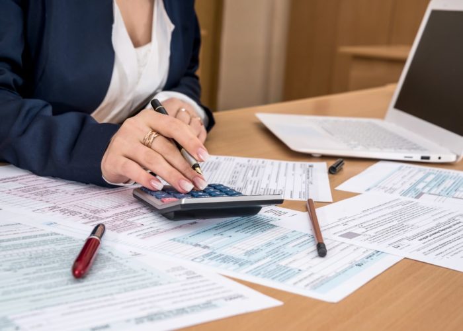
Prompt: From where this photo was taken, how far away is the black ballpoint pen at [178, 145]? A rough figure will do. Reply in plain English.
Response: The black ballpoint pen at [178, 145] sits about 1052 millimeters away.

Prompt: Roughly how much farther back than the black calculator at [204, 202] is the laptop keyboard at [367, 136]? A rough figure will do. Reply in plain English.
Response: Looks like 510 millimeters.

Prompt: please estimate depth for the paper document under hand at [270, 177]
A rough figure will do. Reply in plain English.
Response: I'd say 1209 millimeters.

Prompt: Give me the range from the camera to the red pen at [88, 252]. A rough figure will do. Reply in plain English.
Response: The red pen at [88, 252] sits about 881 millimeters away.

